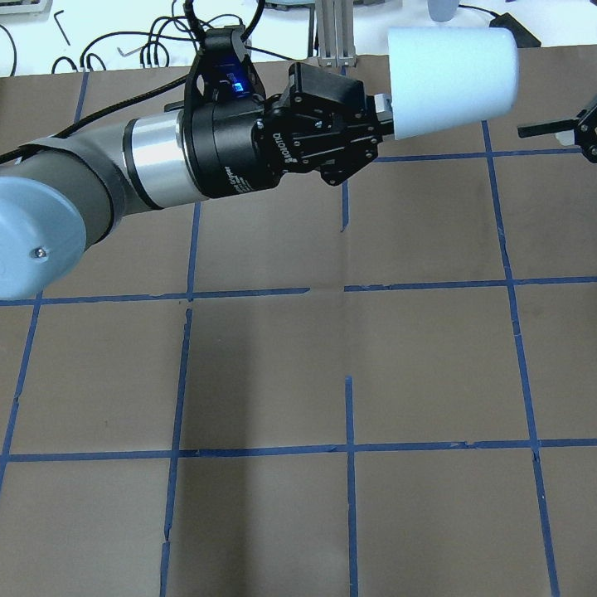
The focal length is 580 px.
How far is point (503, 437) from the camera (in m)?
0.78
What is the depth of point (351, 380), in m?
0.82
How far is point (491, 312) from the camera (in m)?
0.86
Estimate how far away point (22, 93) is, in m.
1.09
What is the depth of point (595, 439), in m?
0.77
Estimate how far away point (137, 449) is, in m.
0.80
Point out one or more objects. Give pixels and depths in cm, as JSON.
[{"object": "blue cup on desk", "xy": [439, 10], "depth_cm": 118.7}, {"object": "aluminium frame post", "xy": [335, 40], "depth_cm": 100.7}]
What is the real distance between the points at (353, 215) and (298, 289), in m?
0.15
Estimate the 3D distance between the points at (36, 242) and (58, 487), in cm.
54.5
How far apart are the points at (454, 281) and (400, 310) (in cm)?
9.6
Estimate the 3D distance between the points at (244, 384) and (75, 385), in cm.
24.5
